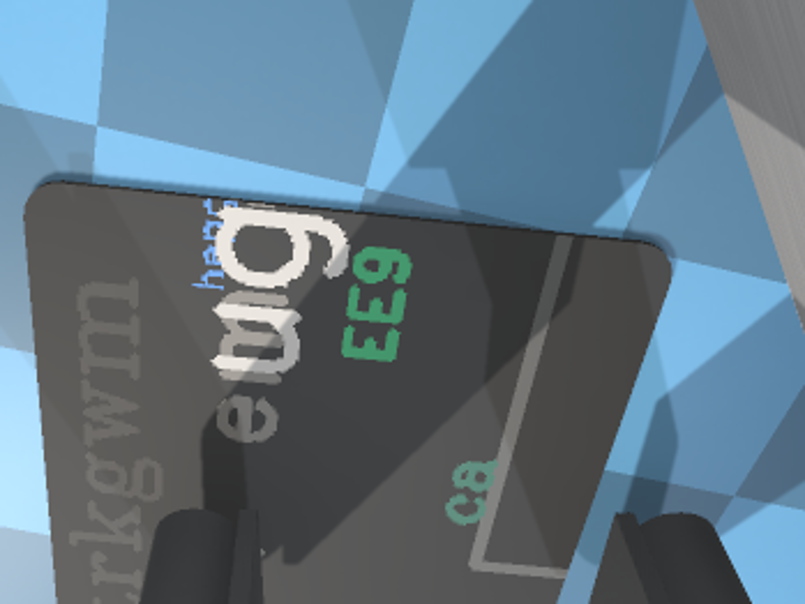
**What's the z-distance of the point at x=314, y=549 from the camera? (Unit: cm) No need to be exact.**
~9 cm

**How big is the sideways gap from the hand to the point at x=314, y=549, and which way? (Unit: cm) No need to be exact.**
left by 1 cm

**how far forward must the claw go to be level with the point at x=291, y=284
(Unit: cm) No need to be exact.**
~1 cm

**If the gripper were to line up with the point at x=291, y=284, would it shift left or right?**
left

